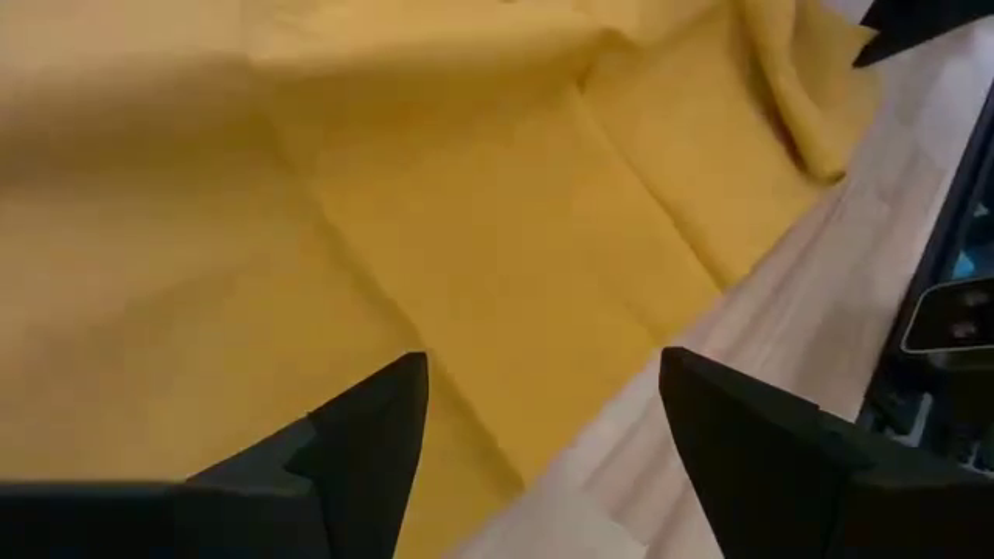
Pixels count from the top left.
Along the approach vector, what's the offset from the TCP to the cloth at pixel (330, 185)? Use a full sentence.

Moving straight along its axis, the tool tip reaches the level of the cloth at pixel (330, 185) after 72mm.

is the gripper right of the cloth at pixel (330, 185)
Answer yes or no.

Yes

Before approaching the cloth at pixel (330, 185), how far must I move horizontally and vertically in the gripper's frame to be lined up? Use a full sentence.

The sideways and vertical offset from the gripper's axis to the cloth at pixel (330, 185) is 67mm left and 29mm up.

